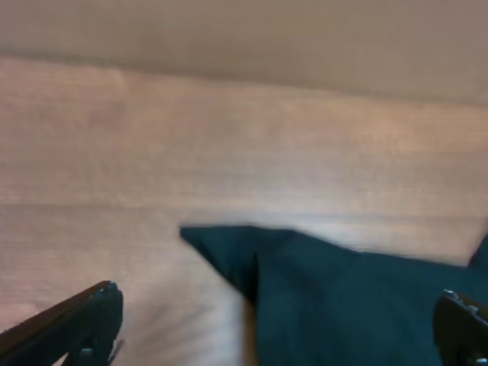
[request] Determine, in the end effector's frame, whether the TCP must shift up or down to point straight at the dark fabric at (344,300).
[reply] In the gripper's frame, pointing straight at the dark fabric at (344,300) requires the gripper to move down.
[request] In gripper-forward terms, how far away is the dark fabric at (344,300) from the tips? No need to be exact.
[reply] Projected onto the approach axis, the distance from the fingertips to the dark fabric at (344,300) comes to 155 mm.
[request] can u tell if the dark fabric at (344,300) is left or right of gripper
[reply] Relative to the end effector, the dark fabric at (344,300) falls on the right.
